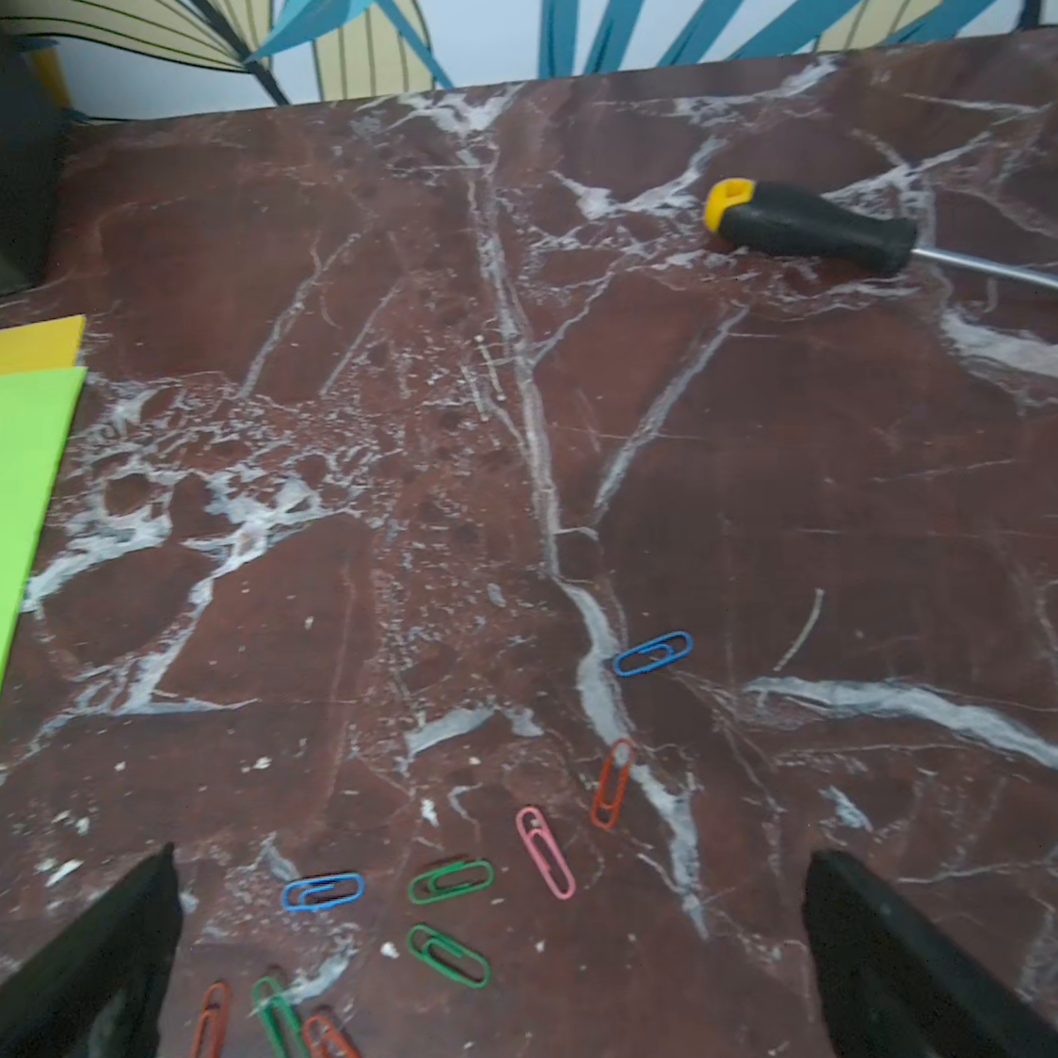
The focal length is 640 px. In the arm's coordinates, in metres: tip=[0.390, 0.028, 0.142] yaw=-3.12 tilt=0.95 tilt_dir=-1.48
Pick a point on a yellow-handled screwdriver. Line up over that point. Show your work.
Yellow-handled screwdriver: at (815, 231)
Spot straight below the gripper: (534, 884)
Error right in the picture ≈ 0.130 m
Error up in the picture ≈ 0.234 m
Picture right, in the arm's axes = (cos(yaw), sin(yaw)) = (cos(-3.12), sin(-3.12)) = (-1.000, -0.022)
Picture up, in the arm's axes = (-sin(yaw), cos(yaw)) = (0.022, -1.000)
Move = error right × picture right + error up × picture up = 0.130 × (-1.000, -0.022) + 0.234 × (0.022, -1.000) = (-0.125, -0.237) m
Target = tip + move = (0.390, 0.028) + (-0.125, -0.237) = (0.265, -0.209) m
Length of the move = √((-0.125)² + (-0.237)²) = 0.268 m
Already lined up (within 0.02 m)? 0.268 ≥ 0.02, so no
